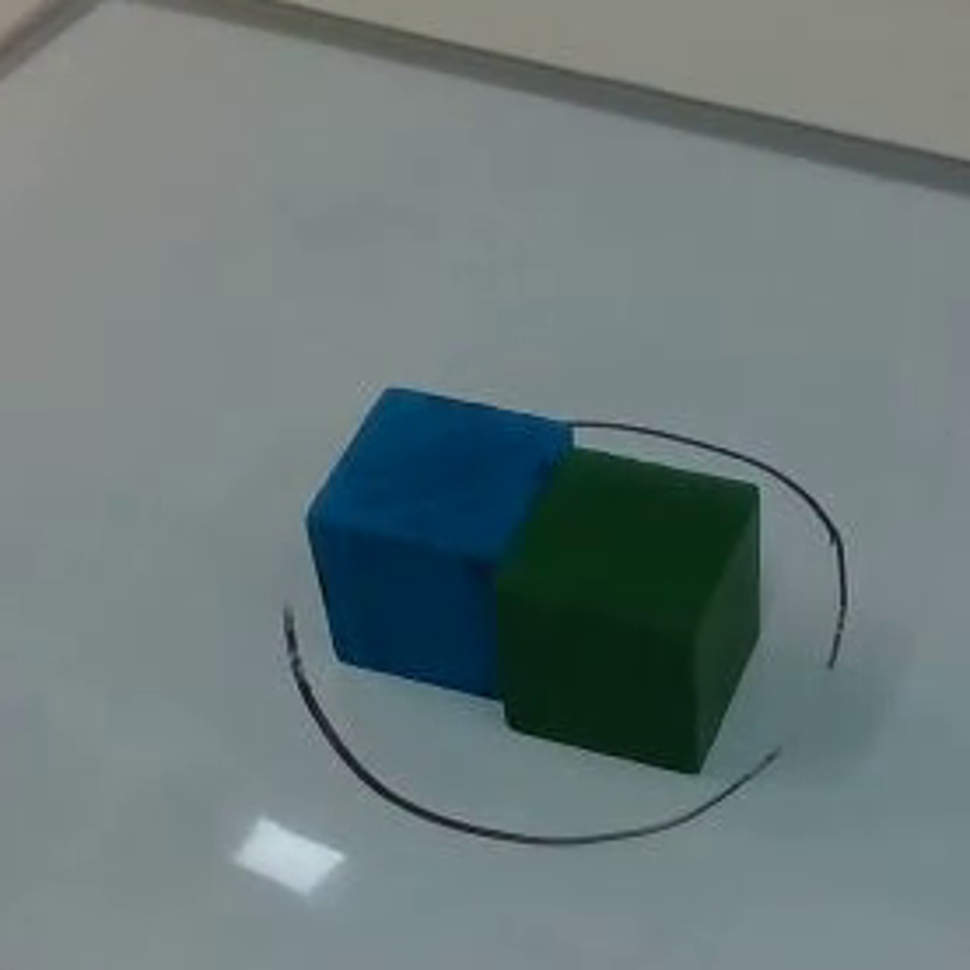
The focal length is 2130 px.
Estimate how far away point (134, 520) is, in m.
0.57
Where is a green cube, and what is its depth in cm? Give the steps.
Position in the image: (628, 590)
Edges: (595, 748), (658, 468)
Apparent size = √((658 - 595)² + (748 - 468)²) = 287 px
Physical size ≈ 6.6 cm
Distance from the camera = focal length × physical size / apparent size = 2130 × 6.6 / 287 = 49.0 cm
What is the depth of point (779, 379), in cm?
58.9
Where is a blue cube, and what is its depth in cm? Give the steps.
Position in the image: (418, 516)
Edges: (385, 670), (461, 404)
Apparent size = √((461 - 385)² + (670 - 404)²) = 277 px
Physical size ≈ 6.6 cm
Distance from the camera = focal length × physical size / apparent size = 2130 × 6.6 / 277 = 50.8 cm
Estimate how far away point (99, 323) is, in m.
0.62
